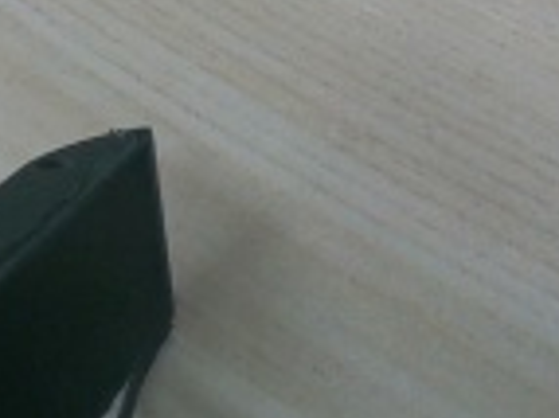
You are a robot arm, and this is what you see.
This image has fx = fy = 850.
[request] I'd like the distance from the camera to the spot at (431, 13). A rough figure will do.
[reply] 4 inches.
[request] So how far is the spot at (173, 13) from the spot at (21, 146)? A rough figure will do.
[reply] 1 inch.
[request] What distance separates the spot at (302, 349) from the camera? A rough figure will do.
[reply] 4 inches.
[request] Guess how far the spot at (209, 240) is from the lens. A rough figure will do.
[reply] 4 inches.
[request] Can you tell how far the spot at (173, 13) is from the camera? A rough figure will do.
[reply] 5 inches.
[request] Not the pixel distance, the real one: how far is the spot at (431, 13) from the spot at (302, 349)? A rough figure will do.
[reply] 2 inches.
[request] How far away from the viewer does the spot at (330, 291) sit? A rough figure will do.
[reply] 4 inches.
[request] Tell me how far into the scene the spot at (21, 146) sits, measured from the camera. A rough figure will do.
[reply] 5 inches.
